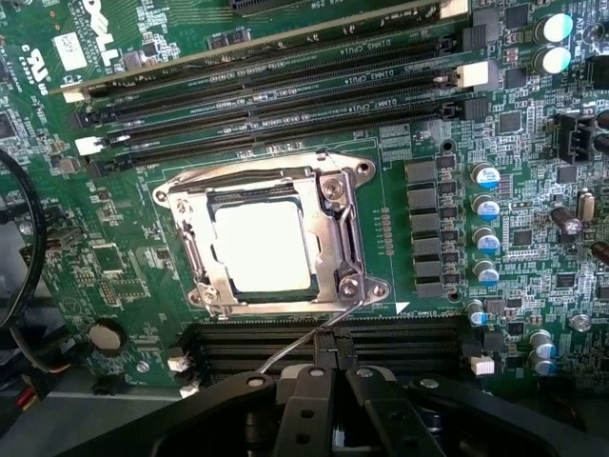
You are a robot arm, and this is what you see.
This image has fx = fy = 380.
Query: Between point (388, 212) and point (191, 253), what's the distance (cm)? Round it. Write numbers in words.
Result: nine centimetres
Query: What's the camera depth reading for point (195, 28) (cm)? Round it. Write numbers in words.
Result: fourteen centimetres
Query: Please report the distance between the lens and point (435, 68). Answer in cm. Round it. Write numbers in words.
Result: thirteen centimetres
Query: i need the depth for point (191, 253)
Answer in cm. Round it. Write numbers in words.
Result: eighteen centimetres
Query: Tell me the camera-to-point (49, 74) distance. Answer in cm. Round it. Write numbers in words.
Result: sixteen centimetres
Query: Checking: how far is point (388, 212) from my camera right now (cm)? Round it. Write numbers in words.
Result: sixteen centimetres
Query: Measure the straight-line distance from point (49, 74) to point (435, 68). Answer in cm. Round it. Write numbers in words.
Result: sixteen centimetres
